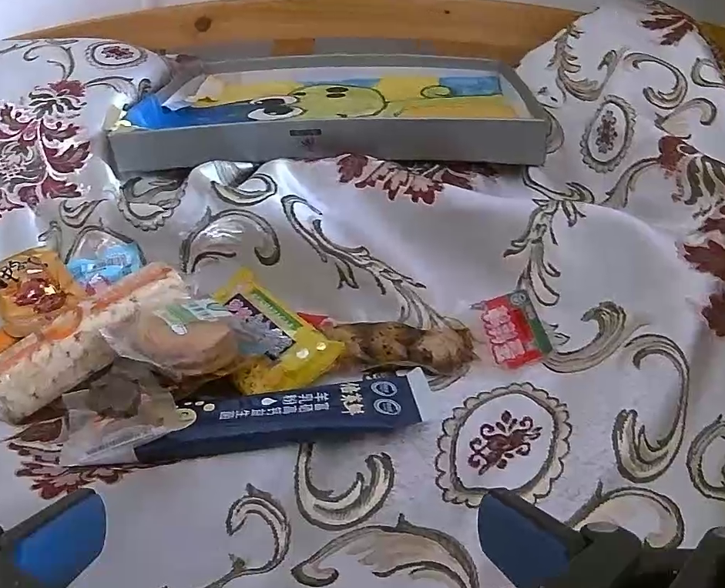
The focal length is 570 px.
What's the distance to point [179, 520] from the camera position? 21.3 cm
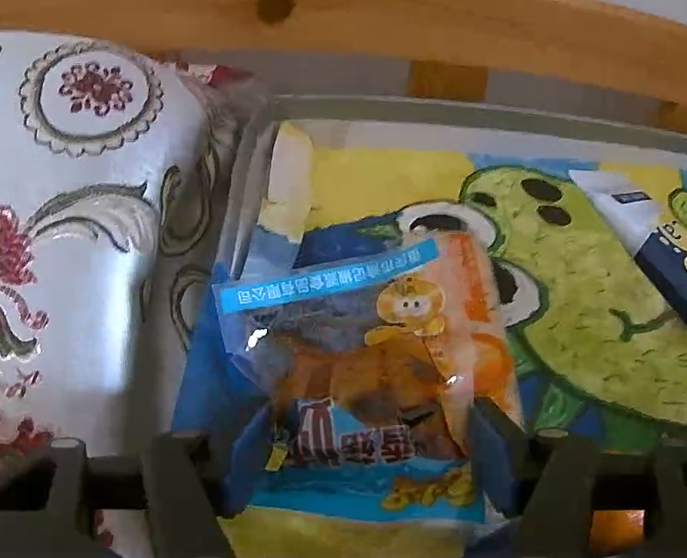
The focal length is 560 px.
What's the distance to point [636, 366] from the camera position? 22.5 cm
